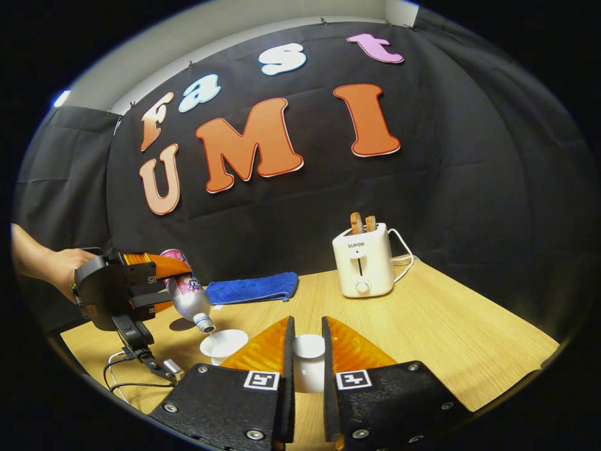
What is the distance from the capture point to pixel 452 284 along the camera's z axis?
30.9 centimetres

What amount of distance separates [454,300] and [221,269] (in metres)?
0.73

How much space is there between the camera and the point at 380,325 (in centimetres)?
27.3

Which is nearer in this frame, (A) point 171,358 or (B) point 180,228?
(A) point 171,358

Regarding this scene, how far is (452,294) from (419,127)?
52.7 cm

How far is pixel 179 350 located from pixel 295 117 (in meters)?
0.76

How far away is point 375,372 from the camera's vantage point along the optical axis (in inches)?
2.32

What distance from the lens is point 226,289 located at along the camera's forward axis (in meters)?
0.59

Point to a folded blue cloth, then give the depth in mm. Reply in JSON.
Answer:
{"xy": [251, 289], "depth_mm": 561}

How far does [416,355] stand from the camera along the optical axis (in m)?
0.17

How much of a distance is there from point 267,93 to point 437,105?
0.58 m

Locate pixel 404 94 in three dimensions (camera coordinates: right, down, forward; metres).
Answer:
(0.327, -0.483, 0.440)

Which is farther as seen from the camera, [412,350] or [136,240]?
[136,240]

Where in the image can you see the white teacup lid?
[308,354]

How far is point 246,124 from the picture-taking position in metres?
0.58

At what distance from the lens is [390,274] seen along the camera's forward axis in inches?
14.98

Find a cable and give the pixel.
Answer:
(131, 384)

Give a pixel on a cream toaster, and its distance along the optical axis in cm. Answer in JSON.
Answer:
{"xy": [362, 260], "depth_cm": 38.1}

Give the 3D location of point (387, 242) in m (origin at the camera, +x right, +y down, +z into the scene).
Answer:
(0.187, 0.041, 0.398)

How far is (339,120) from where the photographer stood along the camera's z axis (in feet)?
1.72

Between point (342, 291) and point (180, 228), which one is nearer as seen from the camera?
point (342, 291)

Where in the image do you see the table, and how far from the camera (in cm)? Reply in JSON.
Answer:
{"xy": [454, 332], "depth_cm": 17.9}

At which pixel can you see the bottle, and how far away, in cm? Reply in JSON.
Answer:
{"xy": [190, 299], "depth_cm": 24.4}
